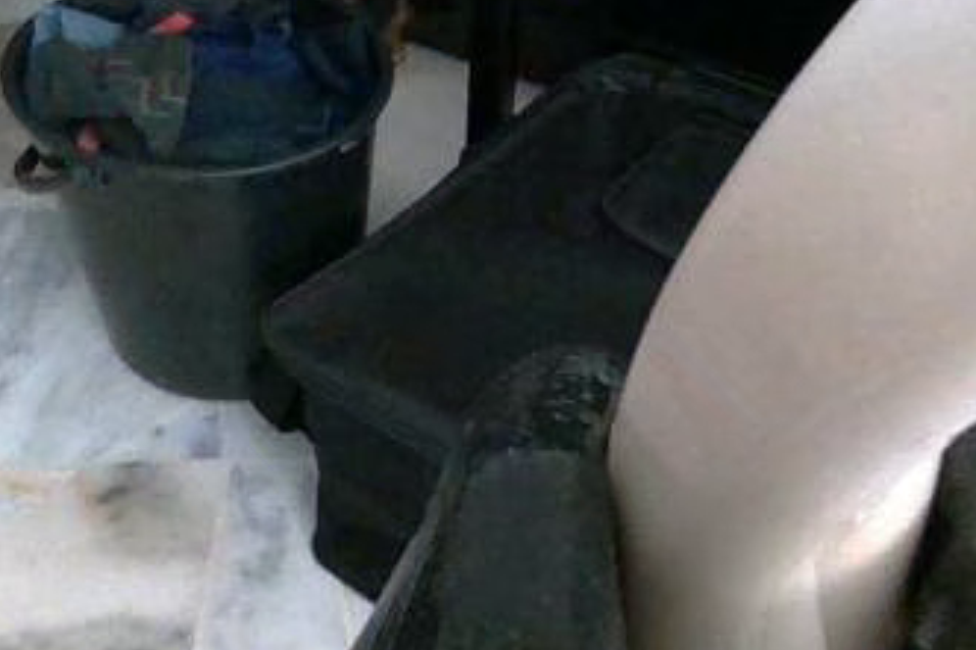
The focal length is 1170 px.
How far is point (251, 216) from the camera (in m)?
0.862
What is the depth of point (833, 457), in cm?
6.1
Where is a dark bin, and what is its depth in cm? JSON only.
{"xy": [189, 245], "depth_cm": 87.0}
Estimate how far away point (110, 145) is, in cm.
86.1
